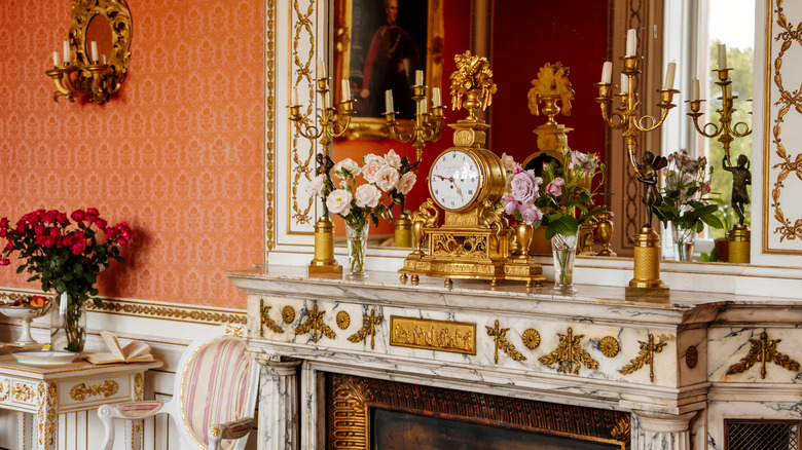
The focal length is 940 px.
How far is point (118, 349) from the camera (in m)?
4.754
